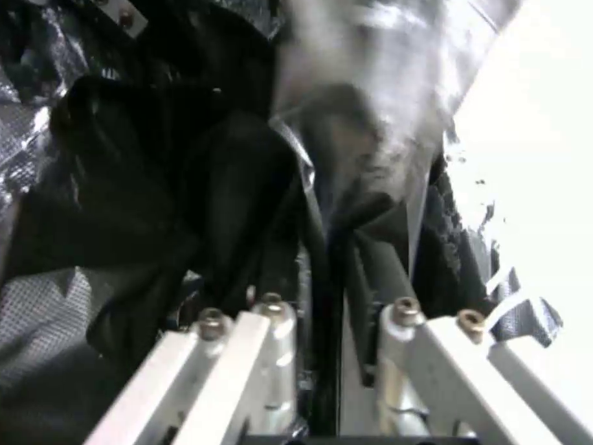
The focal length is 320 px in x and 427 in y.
The spot at (314, 150) to the spot at (365, 232), how far?
[A] 1 inch [B] 2 inches
-> A
What's the z-distance of the spot at (322, 179) from the camera?
[A] 3 inches [B] 8 inches [C] 5 inches
-> C
Estimate how far from the lens the spot at (338, 136) is.
[A] 9 inches [B] 4 inches
-> B
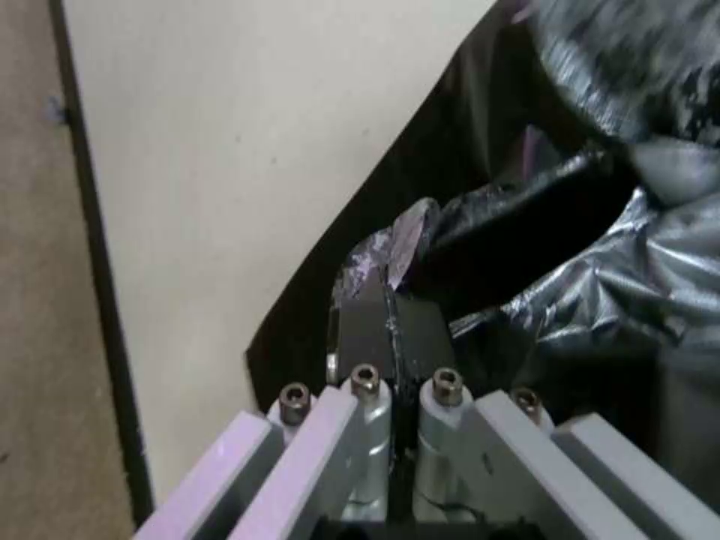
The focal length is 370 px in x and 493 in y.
The spot at (237, 143) to the spot at (15, 331), how far?
[A] 30 inches [B] 10 inches [C] 17 inches [D] 51 inches
-> C
What's the z-distance of the spot at (15, 56) from the camera?
[A] 28 inches [B] 59 inches
-> A
Estimate how far from the lens the spot at (97, 160) is.
[A] 51 inches [B] 26 inches [C] 99 inches
-> B
